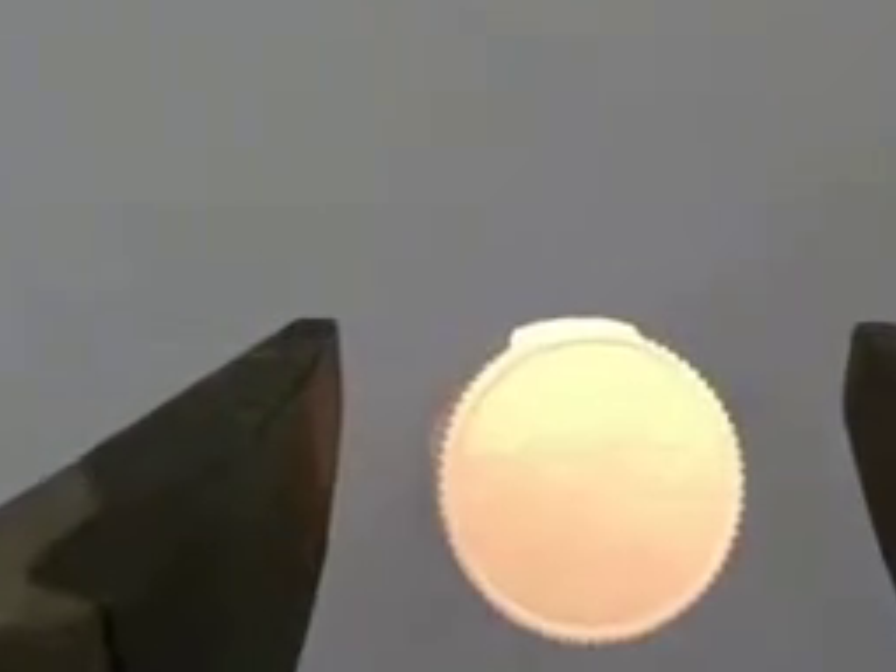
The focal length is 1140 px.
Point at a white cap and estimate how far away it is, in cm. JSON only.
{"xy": [593, 453], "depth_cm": 9.6}
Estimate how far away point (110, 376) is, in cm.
15.3
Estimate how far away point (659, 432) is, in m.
0.097
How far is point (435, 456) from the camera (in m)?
0.156
